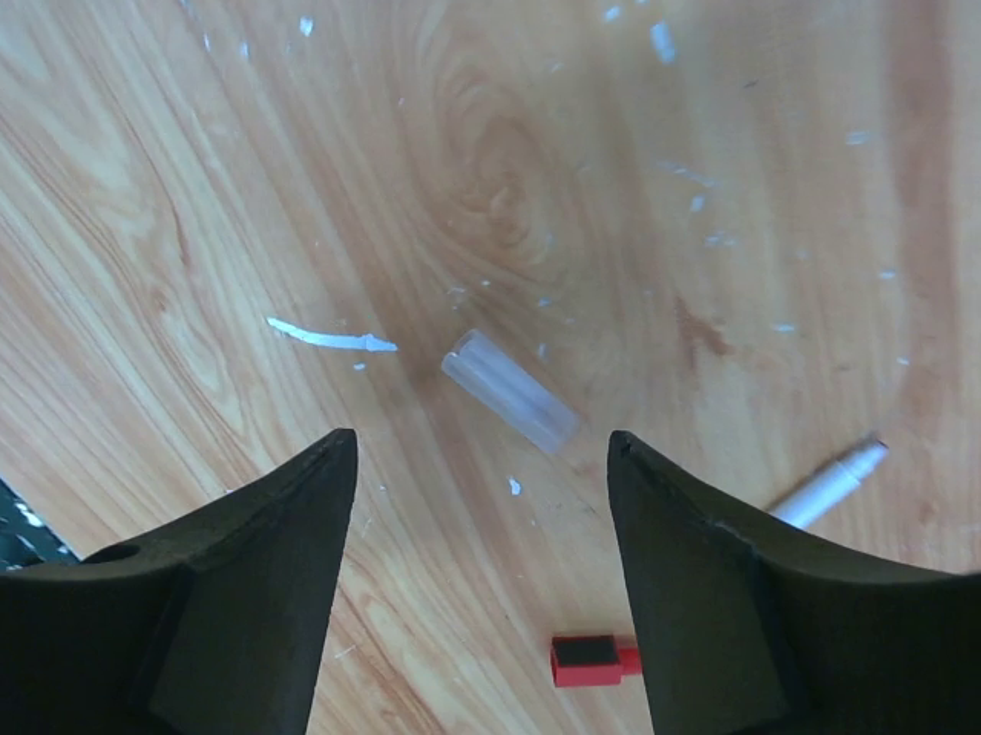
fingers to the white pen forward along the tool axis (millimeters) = 9
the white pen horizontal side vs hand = right
